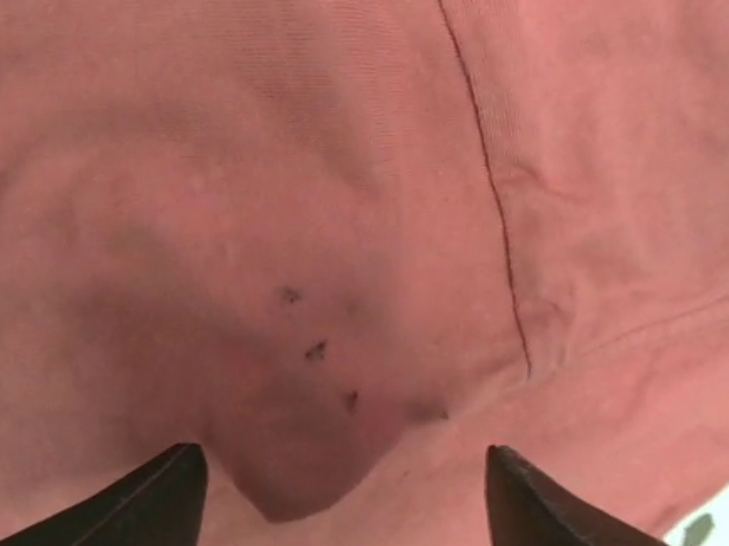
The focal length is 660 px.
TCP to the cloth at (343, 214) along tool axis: 38 millimeters
